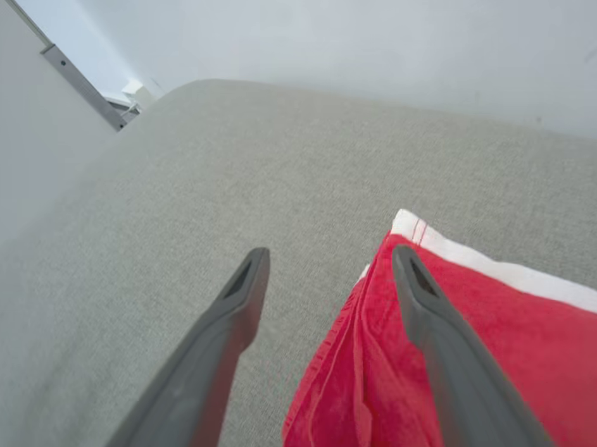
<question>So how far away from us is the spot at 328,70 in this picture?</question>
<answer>Roughly 55.5 centimeters</answer>
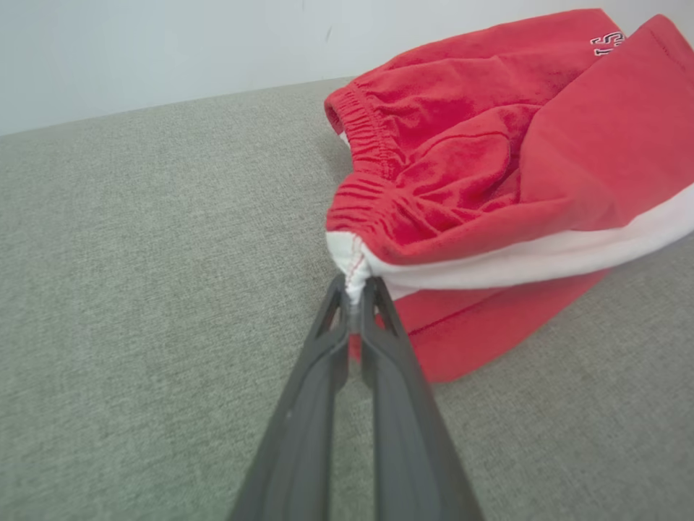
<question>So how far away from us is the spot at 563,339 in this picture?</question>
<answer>Roughly 15.5 centimeters</answer>
